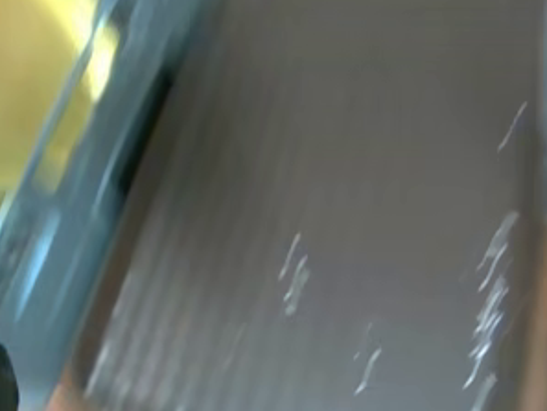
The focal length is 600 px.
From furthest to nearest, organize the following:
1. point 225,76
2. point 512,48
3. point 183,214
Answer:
point 225,76
point 183,214
point 512,48

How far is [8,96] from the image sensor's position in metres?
0.444

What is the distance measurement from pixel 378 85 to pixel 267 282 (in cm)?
16.9

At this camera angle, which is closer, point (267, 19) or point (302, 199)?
point (302, 199)

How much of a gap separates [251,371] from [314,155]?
0.523 feet

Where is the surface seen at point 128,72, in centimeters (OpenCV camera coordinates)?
(-11.6, -10.6, 48.0)

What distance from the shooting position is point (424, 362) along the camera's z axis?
0.358 meters

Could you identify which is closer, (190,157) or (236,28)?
(190,157)

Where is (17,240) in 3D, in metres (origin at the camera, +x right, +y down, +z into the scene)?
(-0.173, 0.023, 0.415)

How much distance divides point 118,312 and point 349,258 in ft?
0.588

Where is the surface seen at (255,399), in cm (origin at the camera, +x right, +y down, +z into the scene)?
(-1.1, 12.4, 39.0)

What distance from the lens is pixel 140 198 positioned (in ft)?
1.604

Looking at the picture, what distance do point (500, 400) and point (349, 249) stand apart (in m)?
0.131

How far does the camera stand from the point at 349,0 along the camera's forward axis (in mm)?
491

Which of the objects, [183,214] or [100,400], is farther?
[183,214]

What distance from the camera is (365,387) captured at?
0.366 m

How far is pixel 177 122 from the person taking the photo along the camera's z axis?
50.8 cm

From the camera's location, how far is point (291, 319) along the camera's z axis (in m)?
0.401

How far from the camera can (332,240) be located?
1.351ft

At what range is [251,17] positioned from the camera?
524 mm

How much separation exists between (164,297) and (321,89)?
0.649ft

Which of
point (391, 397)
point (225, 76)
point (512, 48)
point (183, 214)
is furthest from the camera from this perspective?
point (225, 76)

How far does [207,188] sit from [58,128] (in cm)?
11.7
